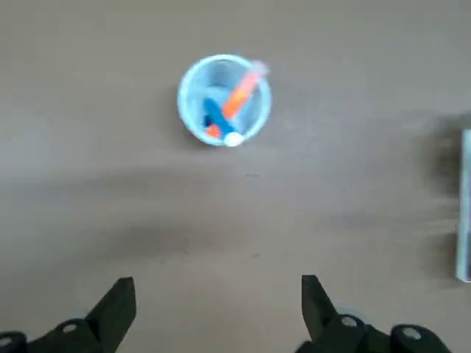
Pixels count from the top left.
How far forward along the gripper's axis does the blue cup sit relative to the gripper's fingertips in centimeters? 18
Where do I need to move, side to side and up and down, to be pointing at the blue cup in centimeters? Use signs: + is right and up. (-2, +15)
